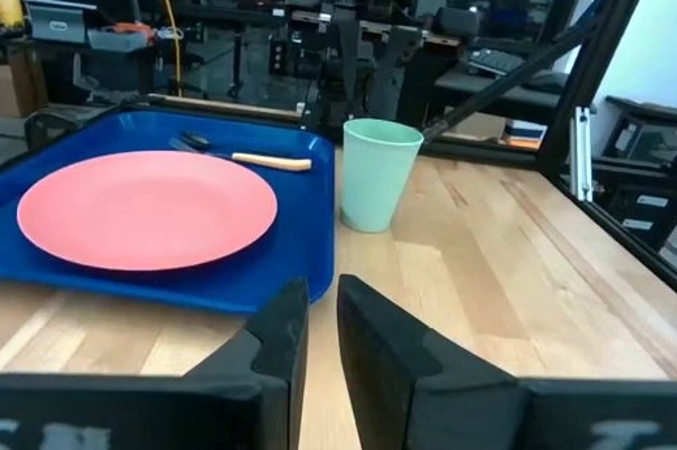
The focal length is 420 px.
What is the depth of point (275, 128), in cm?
69.8
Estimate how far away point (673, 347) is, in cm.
35.5
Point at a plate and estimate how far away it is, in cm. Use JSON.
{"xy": [137, 211], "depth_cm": 45.2}
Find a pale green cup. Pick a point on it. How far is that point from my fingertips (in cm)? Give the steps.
Where the fingertips would meet: pixel (320, 296), depth ~ 11.0 cm
Pale green cup: pixel (365, 204), depth ~ 46.0 cm
Forward = object depth - fingertip depth = 46.0 - 11.0 = 35.0 cm
Right of the fingertips ~ 8.1 cm
Down from the fingertips ~ -3.9 cm
Distance = sqrt(forward**2 + right**2 + down**2) = sqrt(35.0**2 + 8.1**2 + (-3.9)**2) = 36.1 cm
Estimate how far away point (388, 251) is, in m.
0.445
